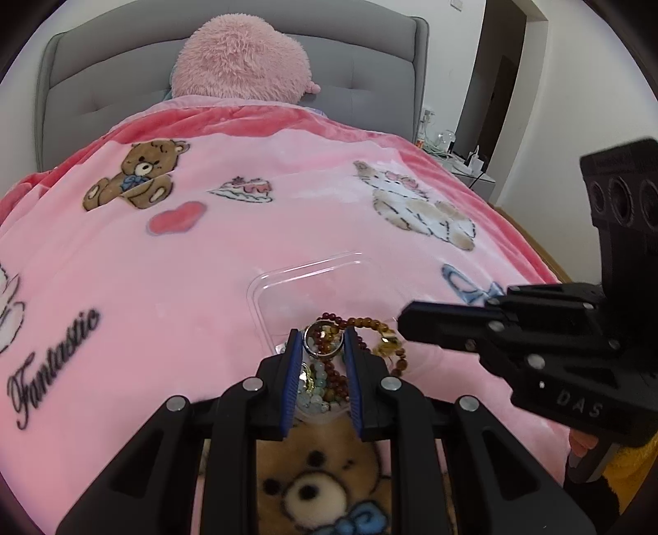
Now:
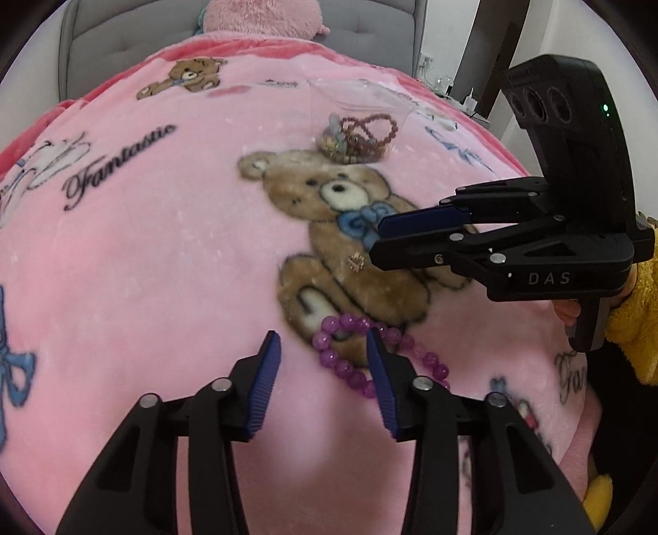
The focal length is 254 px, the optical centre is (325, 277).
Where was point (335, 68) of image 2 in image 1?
[325, 149]
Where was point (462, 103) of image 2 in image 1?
[466, 164]
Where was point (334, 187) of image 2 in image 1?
[303, 489]
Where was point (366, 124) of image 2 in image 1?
hidden
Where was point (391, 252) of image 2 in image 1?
moved
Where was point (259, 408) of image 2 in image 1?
on the gripper
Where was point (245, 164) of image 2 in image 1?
hidden
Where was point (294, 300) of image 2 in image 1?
out of view
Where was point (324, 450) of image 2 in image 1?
out of view
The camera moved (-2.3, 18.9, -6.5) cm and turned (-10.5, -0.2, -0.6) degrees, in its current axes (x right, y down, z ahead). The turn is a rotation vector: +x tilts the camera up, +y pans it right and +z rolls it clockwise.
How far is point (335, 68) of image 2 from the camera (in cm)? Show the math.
Match in image 1: (325, 149)
Lens distortion: too large to triangulate
Depth by eye ≈ 49.0 cm
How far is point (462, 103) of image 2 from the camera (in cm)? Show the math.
Match in image 1: (466, 164)
Lens distortion: too large to triangulate
Depth by eye ≈ 90.5 cm
